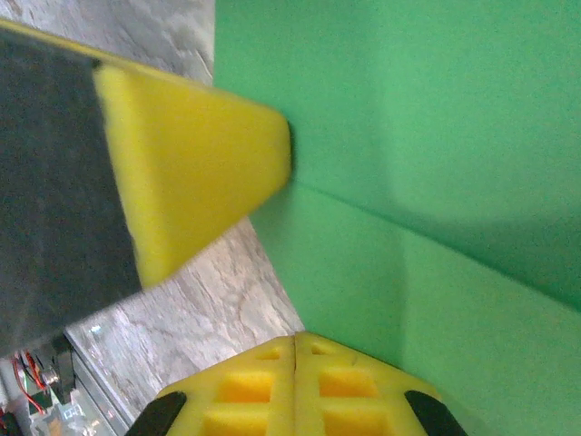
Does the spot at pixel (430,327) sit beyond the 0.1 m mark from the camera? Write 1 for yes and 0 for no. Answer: 0
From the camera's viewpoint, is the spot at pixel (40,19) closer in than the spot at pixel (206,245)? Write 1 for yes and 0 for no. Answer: 0
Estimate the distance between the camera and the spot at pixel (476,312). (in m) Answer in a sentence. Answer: Along the camera's viewing axis, the spot at pixel (476,312) is 0.061 m out.
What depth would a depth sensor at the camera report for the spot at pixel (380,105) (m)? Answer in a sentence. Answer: The z-distance from the camera to the spot at pixel (380,105) is 0.065 m.
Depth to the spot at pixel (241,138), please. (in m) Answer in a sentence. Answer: The spot at pixel (241,138) appears at a camera distance of 0.065 m.
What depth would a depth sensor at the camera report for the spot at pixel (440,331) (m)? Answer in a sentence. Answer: From the viewpoint of this photo, the spot at pixel (440,331) is 0.066 m away.
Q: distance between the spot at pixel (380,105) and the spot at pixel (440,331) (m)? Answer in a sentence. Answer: As the crow flies, the spot at pixel (380,105) to the spot at pixel (440,331) is 0.043 m.
